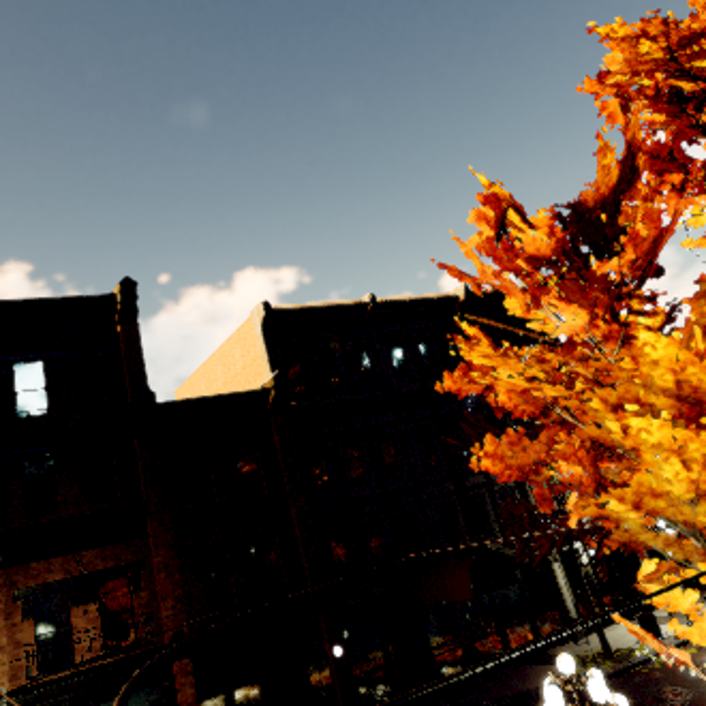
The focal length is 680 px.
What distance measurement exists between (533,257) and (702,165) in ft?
26.3

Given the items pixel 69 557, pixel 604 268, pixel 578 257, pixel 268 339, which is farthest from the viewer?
pixel 268 339

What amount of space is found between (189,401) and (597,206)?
53.2ft

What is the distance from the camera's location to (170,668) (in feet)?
69.2

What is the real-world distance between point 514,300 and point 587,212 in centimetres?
254

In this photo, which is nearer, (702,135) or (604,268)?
(604,268)

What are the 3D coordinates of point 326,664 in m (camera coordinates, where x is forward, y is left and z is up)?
(23.65, 1.06, -9.58)

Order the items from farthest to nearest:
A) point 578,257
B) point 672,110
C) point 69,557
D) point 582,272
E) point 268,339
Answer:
point 268,339 > point 69,557 > point 672,110 > point 578,257 > point 582,272

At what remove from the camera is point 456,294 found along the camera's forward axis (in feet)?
105

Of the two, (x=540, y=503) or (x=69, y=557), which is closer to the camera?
(x=540, y=503)

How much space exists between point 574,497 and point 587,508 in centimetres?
38

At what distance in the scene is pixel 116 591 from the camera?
69.4 feet

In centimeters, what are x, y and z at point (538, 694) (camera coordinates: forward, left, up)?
(2343, -535, -997)

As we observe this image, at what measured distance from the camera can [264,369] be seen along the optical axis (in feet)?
88.1

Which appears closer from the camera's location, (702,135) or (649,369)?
(649,369)

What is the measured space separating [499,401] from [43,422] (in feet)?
51.6

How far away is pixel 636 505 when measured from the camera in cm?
947

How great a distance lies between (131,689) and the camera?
20.4 meters

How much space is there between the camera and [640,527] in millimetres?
9636

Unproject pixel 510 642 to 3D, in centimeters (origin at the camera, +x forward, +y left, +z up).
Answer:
(2816, -553, -1030)

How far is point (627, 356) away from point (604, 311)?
0.88m

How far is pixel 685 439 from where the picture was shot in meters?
8.75

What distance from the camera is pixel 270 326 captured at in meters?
27.0
